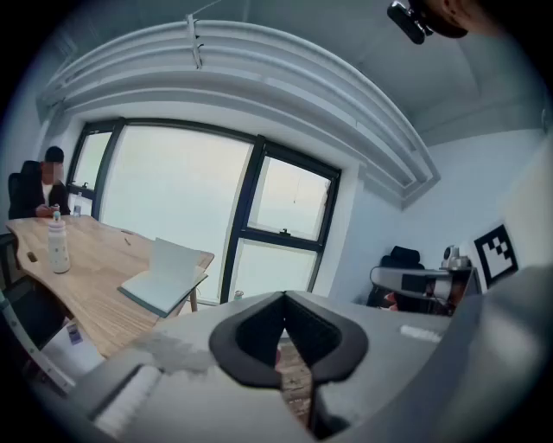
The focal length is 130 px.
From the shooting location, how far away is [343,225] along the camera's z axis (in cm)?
115.2

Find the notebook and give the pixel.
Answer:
(165, 278)

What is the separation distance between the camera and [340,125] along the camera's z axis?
0.911 metres

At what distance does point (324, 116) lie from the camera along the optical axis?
0.868m

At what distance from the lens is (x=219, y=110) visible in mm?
749

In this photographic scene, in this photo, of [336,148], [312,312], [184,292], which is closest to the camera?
[312,312]

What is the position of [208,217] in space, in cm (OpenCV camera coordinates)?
(-64.4, -6.6, 108.3)

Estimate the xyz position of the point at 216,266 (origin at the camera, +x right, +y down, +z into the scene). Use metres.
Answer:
(-0.605, 0.390, 1.131)

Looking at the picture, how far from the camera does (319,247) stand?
1353 millimetres

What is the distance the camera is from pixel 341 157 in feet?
3.569

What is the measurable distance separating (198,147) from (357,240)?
1790 mm

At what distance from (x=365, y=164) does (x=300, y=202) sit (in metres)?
0.774

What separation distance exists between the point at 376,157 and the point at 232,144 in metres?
1.508

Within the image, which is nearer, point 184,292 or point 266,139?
point 184,292

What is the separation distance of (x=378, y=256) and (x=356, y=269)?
15.20 inches

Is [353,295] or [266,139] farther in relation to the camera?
[353,295]

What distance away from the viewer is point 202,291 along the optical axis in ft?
3.637

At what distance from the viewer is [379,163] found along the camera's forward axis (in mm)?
1195
